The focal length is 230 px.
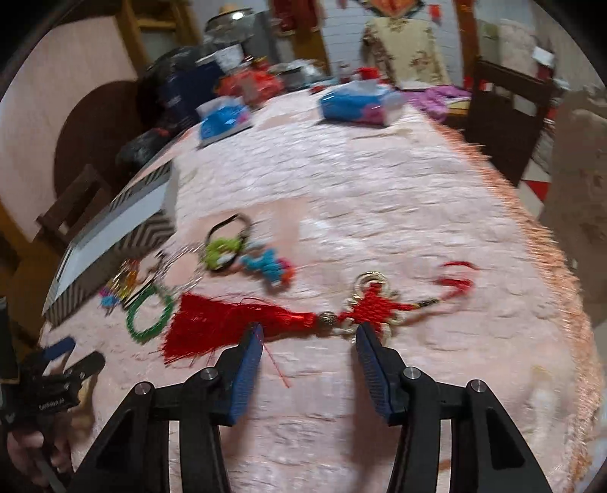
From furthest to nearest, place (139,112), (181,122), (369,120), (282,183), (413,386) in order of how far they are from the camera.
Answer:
1. (139,112)
2. (181,122)
3. (369,120)
4. (282,183)
5. (413,386)

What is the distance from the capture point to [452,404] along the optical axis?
55 mm

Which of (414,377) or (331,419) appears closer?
(414,377)

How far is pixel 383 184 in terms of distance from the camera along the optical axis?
21.0cm

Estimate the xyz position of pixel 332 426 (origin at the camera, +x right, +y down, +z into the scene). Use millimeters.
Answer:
(14, 81, 99)

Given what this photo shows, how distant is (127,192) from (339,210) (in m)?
0.431

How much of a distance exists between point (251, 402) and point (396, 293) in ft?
0.359

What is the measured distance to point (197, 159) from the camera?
41.0cm

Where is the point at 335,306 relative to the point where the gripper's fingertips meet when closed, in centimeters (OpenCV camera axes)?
(1.8, -1.3, 1.4)

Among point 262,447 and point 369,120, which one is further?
point 369,120

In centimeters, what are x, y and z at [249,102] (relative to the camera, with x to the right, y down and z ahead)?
(-18.2, -54.3, 61.0)

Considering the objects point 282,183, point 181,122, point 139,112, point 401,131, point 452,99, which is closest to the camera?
point 282,183

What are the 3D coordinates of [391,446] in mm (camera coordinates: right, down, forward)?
(43, 88, 85)

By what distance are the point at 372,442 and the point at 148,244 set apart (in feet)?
0.946

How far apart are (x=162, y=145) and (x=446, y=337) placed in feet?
3.841

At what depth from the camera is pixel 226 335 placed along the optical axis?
5.68 inches

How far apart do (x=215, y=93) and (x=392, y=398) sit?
1.022m

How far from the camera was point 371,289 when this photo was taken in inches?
5.68

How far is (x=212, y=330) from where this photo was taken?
0.486 feet

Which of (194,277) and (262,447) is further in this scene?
(194,277)

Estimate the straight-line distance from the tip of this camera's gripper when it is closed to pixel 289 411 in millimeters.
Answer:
47

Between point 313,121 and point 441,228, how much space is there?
1.140 ft

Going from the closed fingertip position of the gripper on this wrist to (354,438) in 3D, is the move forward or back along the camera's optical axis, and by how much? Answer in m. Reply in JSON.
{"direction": "back", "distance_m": 0.037}

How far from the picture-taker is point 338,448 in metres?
0.091

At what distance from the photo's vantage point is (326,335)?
0.436 ft

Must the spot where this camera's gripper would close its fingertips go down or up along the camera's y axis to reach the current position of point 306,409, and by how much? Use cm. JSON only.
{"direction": "down", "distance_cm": 3.8}

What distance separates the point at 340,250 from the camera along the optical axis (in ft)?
0.560
